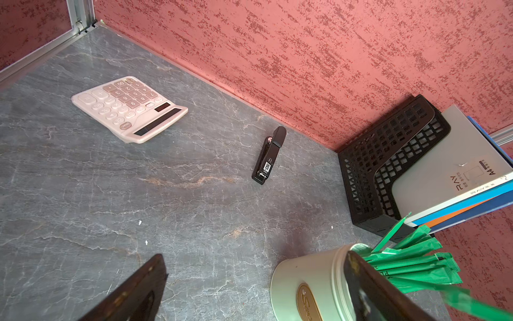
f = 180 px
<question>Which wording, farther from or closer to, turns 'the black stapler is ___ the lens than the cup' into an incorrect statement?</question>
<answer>closer to</answer>
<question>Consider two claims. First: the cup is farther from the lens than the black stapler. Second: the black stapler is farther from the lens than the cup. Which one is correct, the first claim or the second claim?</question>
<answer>the second claim</answer>
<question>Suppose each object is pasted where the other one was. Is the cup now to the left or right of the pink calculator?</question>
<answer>left</answer>
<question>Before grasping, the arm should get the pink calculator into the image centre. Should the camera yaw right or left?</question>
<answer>left</answer>
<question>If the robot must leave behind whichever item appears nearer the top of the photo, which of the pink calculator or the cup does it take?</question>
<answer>the cup</answer>
